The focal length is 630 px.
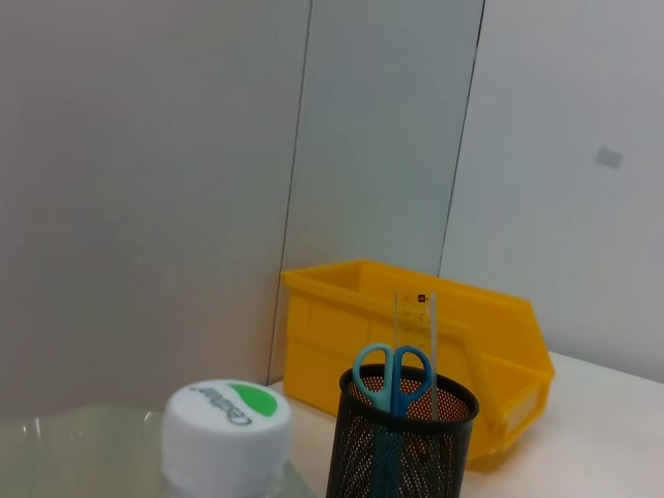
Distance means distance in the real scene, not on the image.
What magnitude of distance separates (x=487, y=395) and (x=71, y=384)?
0.294 metres

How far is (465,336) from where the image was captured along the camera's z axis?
0.472 meters

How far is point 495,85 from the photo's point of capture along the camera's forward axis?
0.879 metres

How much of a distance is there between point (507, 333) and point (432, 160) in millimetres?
323

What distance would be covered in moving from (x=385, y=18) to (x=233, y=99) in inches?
9.69

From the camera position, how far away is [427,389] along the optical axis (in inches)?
16.06

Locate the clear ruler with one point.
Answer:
[413, 354]

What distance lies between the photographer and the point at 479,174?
904mm

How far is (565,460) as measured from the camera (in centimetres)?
54.6

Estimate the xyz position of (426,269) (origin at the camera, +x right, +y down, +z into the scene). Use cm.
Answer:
(14.7, 2.5, 90.7)

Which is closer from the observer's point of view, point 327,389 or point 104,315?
point 104,315

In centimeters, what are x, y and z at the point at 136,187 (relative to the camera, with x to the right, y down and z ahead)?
(-13.0, -4.5, 43.8)

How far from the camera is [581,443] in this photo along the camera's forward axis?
1.905 feet

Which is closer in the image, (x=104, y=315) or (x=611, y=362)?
(x=104, y=315)

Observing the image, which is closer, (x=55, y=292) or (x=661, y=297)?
(x=55, y=292)

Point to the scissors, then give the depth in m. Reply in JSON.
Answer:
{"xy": [392, 380], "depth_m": 0.394}

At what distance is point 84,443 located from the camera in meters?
0.390

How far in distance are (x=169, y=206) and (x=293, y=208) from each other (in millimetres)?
155

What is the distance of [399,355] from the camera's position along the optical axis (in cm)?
39.6
